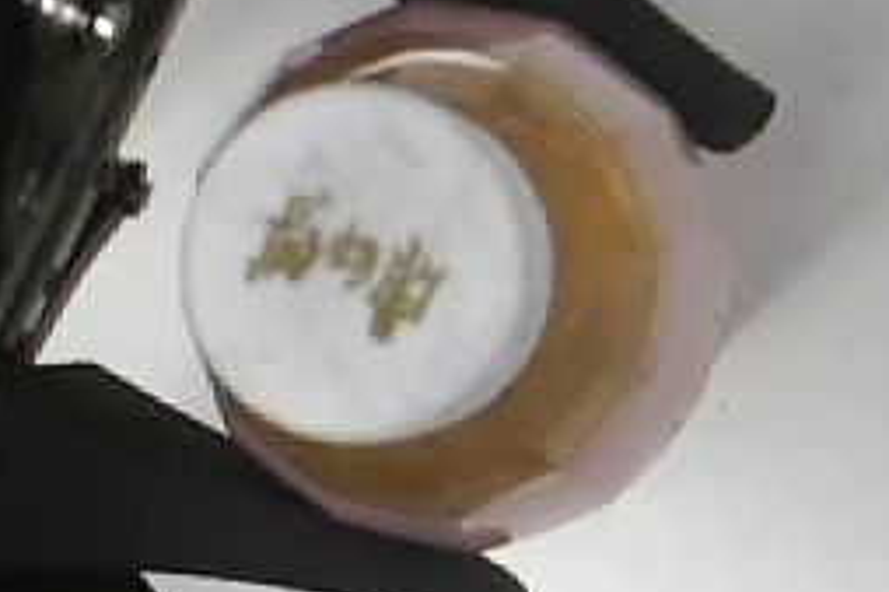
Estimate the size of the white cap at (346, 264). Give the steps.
Physical size ≈ 3.0 cm
Edge pixels: (187, 264), (551, 264)
Size in the image = 551 - 187 = 364 px
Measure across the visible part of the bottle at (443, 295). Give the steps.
Physical size ≈ 5.9 cm
Edge pixels: (298, 485), (616, 71)
Size in the image = sqrt((616 - 298)^2 + (485 - 71)^2) = 522 px
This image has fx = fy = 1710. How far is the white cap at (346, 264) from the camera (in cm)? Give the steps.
Depth = focal length * physical size / size in the image = 1710 * 3.0 / 364 = 14.1 cm
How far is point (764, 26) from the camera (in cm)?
35.2
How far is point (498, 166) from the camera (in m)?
0.14
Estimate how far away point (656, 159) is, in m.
0.19
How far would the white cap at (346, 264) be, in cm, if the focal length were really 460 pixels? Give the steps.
Depth = focal length * physical size / size in the image = 460 * 3.0 / 364 = 3.8 cm
